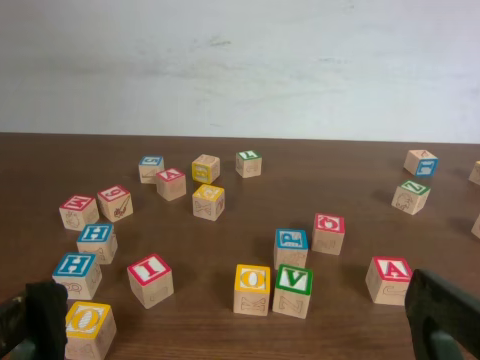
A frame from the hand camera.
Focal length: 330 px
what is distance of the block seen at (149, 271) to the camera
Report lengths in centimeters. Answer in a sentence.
The distance between the lens and the block seen at (149, 271) is 28.7 centimeters.
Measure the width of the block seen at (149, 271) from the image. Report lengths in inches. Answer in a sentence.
Measured across, the block seen at (149, 271) comes to 1.5 inches.
